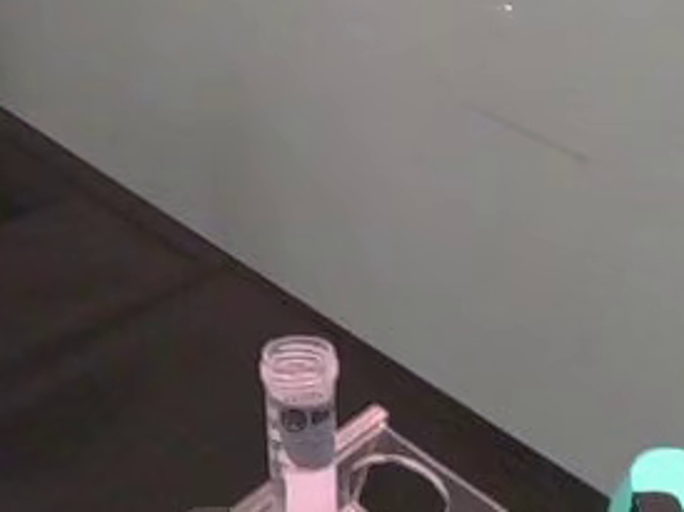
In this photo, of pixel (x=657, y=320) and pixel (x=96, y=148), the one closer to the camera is pixel (x=657, y=320).
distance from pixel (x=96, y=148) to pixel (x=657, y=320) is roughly 61 cm
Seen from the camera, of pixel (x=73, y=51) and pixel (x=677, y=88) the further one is pixel (x=73, y=51).
